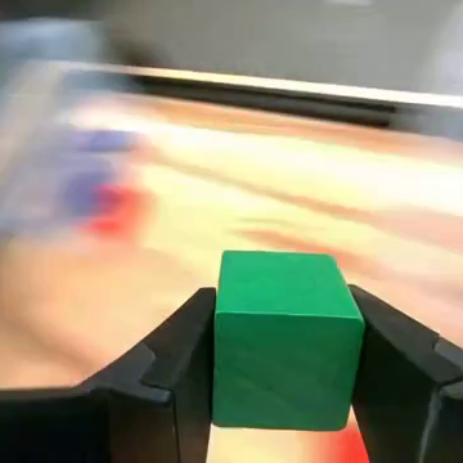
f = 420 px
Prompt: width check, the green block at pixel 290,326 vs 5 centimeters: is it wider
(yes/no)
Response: No.

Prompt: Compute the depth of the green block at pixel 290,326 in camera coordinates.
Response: Looks like 3.2 inches.

